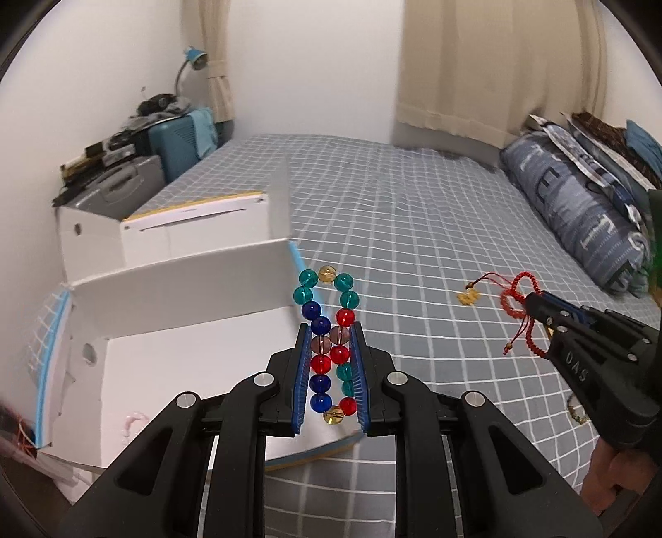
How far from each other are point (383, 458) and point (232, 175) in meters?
0.943

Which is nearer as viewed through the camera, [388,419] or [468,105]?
[388,419]

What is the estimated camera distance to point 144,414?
21.9 centimetres

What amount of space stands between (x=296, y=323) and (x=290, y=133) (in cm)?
112.7

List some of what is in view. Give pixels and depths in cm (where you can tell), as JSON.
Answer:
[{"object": "multicoloured glass-bead bracelet", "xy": [329, 327]}, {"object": "open white cardboard box", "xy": [174, 331], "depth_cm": 32.2}]

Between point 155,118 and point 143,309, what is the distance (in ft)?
3.138

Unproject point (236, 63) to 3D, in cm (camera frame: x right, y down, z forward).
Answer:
(-47.4, -106.7, 90.8)

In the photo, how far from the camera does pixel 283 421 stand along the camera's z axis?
0.205 ft

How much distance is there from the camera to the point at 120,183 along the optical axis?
0.620 meters

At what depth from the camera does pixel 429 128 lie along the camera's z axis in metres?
0.941

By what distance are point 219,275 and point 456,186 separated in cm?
92.9

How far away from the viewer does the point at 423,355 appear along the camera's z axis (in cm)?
32.3

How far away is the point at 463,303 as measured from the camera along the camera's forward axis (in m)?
0.405

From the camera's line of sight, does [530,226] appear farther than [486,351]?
Yes

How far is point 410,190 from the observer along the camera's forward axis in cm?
81.7

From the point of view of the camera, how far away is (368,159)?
38.94 inches

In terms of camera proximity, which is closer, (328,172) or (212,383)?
(212,383)

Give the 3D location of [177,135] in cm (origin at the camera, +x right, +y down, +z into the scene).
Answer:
(-63.6, -57.0, 81.4)
